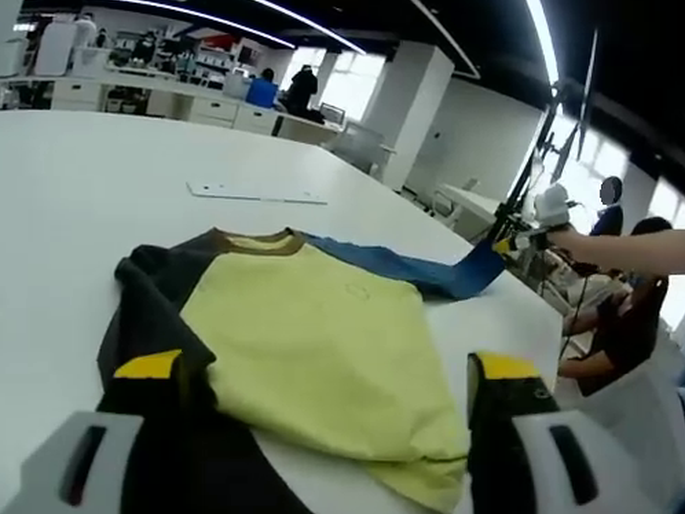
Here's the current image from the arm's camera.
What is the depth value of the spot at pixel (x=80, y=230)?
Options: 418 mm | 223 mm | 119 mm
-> 223 mm
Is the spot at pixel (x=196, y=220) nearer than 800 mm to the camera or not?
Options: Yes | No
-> Yes
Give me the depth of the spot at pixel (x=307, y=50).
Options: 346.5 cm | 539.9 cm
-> 539.9 cm
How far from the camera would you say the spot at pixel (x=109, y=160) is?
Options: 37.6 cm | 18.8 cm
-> 37.6 cm
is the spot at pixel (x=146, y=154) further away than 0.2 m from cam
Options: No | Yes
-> Yes
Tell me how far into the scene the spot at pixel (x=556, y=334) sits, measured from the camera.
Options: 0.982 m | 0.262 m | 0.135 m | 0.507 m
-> 0.507 m
